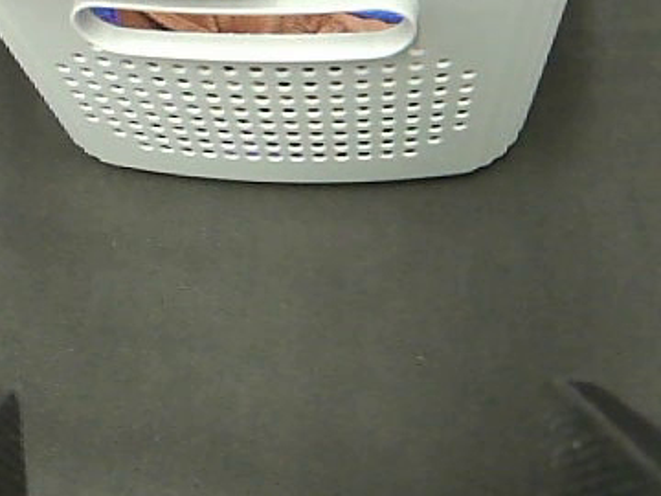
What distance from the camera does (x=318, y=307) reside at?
420 millimetres

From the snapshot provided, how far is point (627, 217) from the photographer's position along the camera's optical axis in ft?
1.42

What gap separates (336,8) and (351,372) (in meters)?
0.18

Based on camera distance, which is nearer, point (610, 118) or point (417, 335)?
point (417, 335)

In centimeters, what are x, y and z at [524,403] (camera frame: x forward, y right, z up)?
(39.8, 8.2, -6.6)

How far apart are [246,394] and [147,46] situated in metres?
0.16

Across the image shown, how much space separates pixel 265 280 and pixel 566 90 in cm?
17.9

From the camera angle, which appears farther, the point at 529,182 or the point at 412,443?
the point at 529,182

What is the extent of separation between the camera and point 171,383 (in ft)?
1.34

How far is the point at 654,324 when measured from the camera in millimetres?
410

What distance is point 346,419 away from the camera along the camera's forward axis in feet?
1.31

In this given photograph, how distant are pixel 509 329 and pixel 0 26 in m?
0.25

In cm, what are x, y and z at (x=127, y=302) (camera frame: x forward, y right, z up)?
(42.5, -9.6, -2.6)

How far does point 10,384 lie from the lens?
1.345 ft

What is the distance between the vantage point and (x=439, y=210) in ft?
1.43

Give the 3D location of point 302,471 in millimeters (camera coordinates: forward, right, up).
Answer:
(390, -12, -95)

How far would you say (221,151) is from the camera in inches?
16.12

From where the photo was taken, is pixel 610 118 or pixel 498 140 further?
pixel 610 118

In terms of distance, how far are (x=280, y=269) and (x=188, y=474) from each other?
102 millimetres

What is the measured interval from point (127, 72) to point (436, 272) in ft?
0.55

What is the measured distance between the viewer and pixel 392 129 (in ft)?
1.27
